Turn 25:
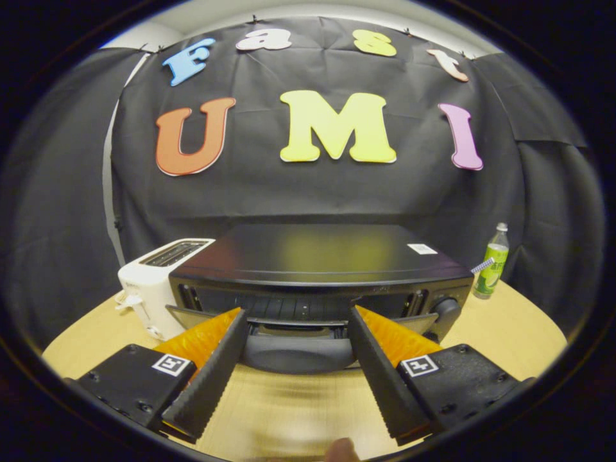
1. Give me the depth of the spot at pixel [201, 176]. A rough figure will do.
Around 0.54 m
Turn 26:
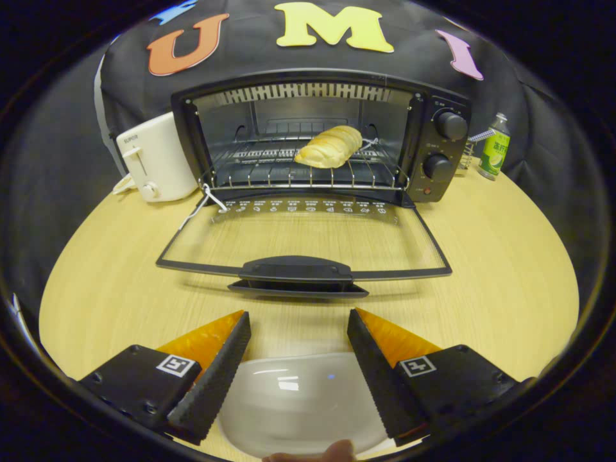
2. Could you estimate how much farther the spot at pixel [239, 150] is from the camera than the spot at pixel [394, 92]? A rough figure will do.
Around 0.14 m
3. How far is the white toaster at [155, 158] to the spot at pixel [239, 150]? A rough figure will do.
Around 0.14 m
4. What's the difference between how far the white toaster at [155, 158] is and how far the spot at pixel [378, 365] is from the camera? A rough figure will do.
Around 0.14 m
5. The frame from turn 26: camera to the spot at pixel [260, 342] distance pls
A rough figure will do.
Around 0.13 m
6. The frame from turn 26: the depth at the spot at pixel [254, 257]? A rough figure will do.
Around 0.20 m
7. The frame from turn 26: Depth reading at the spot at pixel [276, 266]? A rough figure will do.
Around 0.14 m
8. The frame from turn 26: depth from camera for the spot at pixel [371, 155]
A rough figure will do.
Around 0.29 m
